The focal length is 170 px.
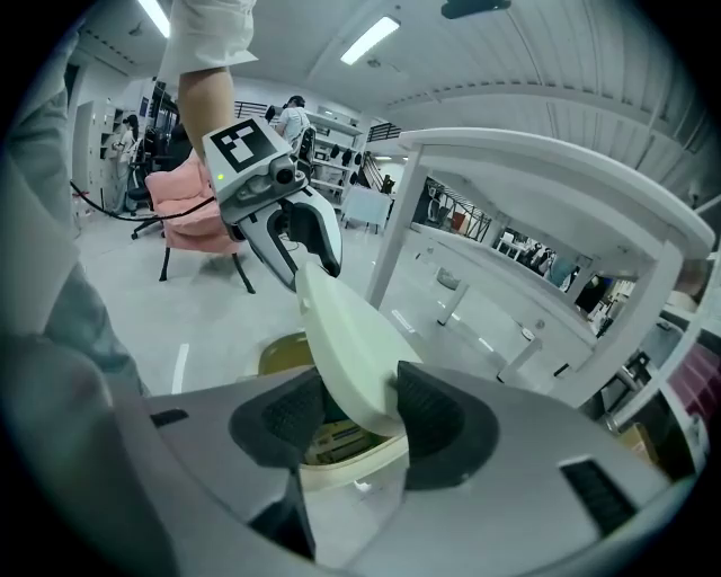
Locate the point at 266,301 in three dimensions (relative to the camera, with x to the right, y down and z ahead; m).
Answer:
(-0.537, 0.115, 0.853)

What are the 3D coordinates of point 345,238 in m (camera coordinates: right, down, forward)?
(-0.254, -0.563, 2.216)

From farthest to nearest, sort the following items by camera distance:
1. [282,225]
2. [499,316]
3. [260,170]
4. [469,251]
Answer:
[499,316]
[469,251]
[282,225]
[260,170]

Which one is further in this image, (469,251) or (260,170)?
(469,251)

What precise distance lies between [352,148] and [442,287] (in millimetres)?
3268

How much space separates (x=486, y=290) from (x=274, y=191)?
35.5cm

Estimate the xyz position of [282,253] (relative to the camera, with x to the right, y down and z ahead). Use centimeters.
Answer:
(-8.3, -2.8, 16.0)

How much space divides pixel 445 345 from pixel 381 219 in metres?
2.29

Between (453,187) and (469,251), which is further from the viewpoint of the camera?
(453,187)

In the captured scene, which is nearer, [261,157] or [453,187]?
[261,157]

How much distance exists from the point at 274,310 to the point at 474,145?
3.204 ft

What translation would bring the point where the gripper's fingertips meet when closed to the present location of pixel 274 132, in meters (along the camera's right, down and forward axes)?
(-0.095, -0.221, 0.036)

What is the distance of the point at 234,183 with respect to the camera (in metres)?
0.13

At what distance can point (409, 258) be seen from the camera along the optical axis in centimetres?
221.5

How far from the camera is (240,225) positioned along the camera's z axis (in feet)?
0.49

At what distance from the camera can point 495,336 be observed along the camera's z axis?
1130 mm

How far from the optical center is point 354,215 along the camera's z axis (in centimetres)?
257.8

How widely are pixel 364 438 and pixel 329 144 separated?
158.22 inches

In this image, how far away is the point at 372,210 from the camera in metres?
2.61

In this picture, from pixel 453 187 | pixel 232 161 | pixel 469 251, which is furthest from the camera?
pixel 453 187

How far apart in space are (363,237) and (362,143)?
2454 mm

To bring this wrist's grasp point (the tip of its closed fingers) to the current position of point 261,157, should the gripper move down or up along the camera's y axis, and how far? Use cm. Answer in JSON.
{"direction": "up", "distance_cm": 18.2}

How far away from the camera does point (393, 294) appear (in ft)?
4.26

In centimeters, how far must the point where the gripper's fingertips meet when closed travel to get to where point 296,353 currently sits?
17.5

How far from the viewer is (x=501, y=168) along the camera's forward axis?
19.7 centimetres

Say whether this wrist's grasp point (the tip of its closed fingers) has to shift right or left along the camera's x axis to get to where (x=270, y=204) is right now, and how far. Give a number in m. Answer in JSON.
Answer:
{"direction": "left", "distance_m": 0.097}

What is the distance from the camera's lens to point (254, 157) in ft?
0.44
